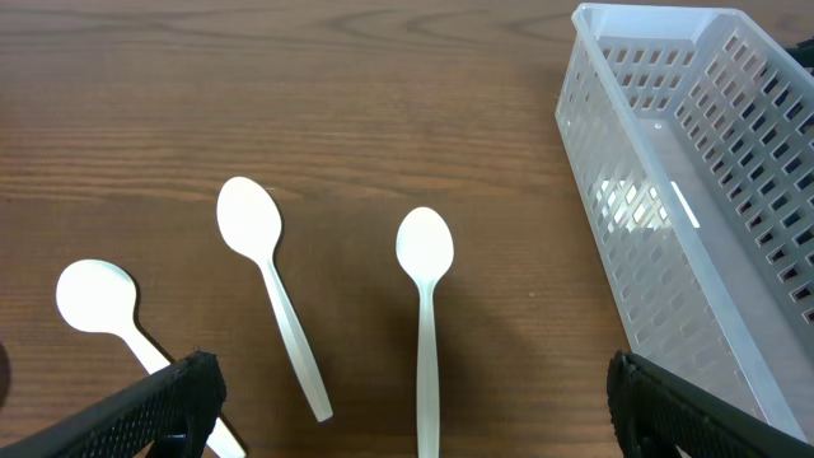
If sunlight bounced off a mirror at the white utensil at 425,252 and landed on the white spoon at 94,286, which way in the frame would the reflected light travel, left or right? left
Is the x-value of the white utensil at 425,252 larger than that of the white spoon at 94,286 in the image? yes
